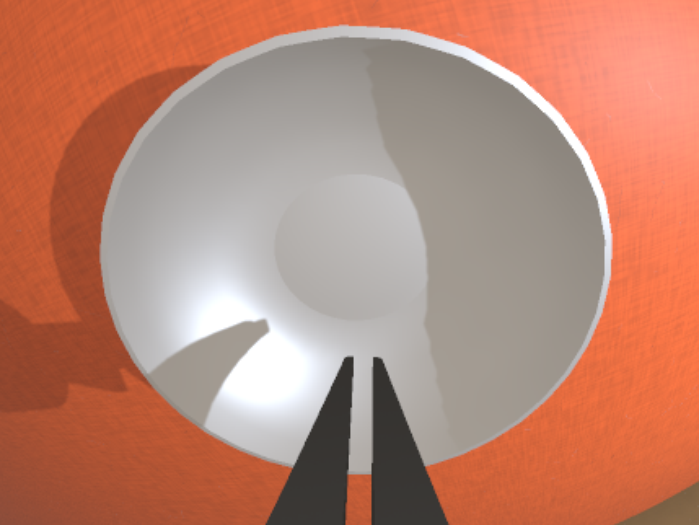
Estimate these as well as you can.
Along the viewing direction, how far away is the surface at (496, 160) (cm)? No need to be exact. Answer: That's 14 centimetres.
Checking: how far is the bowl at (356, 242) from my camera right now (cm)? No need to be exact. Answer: That's 17 centimetres.
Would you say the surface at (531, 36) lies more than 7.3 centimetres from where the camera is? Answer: yes
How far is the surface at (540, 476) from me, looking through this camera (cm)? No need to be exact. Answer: Looks like 29 centimetres.
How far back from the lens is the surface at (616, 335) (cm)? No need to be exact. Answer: 21 centimetres.
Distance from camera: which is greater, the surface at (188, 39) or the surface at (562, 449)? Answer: Looks like the surface at (562, 449).
